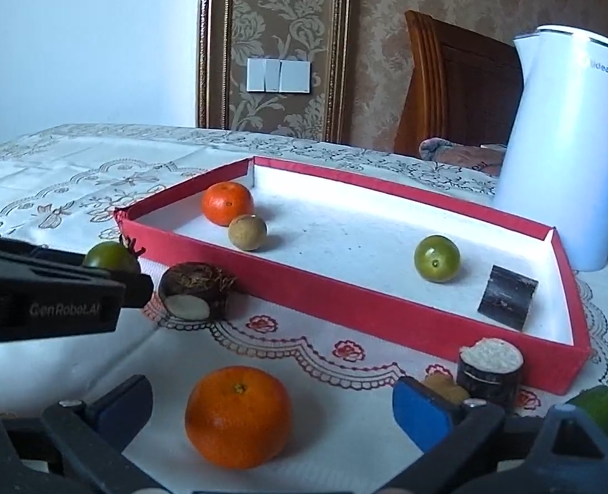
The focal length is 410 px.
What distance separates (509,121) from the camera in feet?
4.446

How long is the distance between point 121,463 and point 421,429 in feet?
0.271

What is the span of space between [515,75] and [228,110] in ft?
3.579

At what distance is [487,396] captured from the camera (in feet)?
0.559

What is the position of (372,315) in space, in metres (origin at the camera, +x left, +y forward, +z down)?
(-0.039, 0.229, 0.038)

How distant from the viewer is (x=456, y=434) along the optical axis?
0.073m

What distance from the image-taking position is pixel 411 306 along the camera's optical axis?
0.213 meters

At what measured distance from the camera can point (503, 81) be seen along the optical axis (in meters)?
1.309

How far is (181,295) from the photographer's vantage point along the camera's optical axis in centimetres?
22.4

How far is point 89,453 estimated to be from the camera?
2.44 inches

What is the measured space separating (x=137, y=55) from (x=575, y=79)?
0.982 metres

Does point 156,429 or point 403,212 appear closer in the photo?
point 156,429

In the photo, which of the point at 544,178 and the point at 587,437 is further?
the point at 544,178

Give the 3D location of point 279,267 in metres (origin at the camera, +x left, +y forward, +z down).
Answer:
(0.014, 0.239, 0.012)

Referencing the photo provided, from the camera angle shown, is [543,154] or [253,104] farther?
[253,104]

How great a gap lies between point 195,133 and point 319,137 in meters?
0.526

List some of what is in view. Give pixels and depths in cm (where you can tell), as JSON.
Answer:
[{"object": "white kettle", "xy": [579, 150], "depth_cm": 32.9}, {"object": "cucumber chunk", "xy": [602, 409], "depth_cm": 14.8}, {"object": "loose mandarin", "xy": [237, 417], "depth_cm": 14.0}, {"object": "tan fruit", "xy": [443, 389]}]

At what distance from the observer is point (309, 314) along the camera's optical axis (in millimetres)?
251
